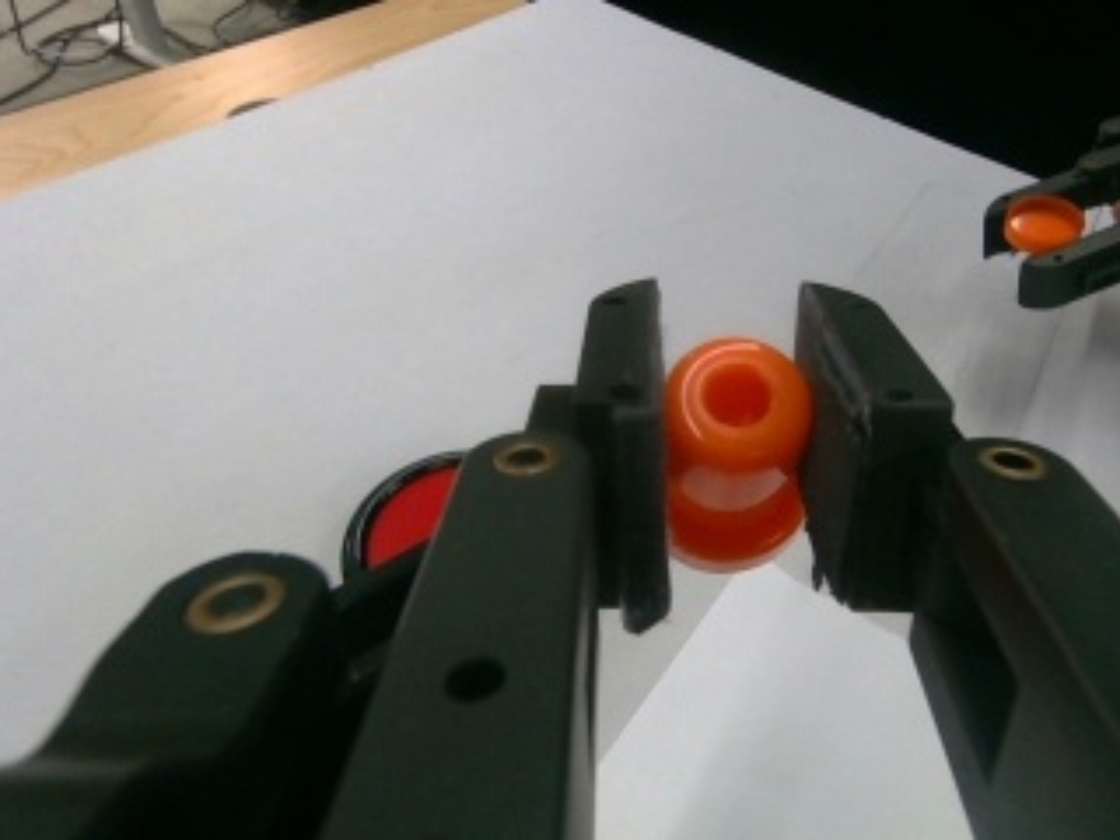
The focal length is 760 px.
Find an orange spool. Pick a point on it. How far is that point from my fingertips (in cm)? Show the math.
Where the fingertips would meet: pixel (709, 387), depth ≈ 10.8 cm
Orange spool: pixel (740, 411), depth ≈ 10.3 cm
Ahead = object depth - fingertip depth = 10.3 - 10.8 = -0.5 cm
Right of the fingertips ≈ 0.4 cm
Down from the fingertips ≈ 0.3 cm
Straight-line distance = √(ahead² + right² + down²) = √((-0.5)² + 0.4² + 0.3²) = 0.7 cm
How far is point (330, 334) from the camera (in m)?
0.28
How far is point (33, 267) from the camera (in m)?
0.28
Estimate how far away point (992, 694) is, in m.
0.07
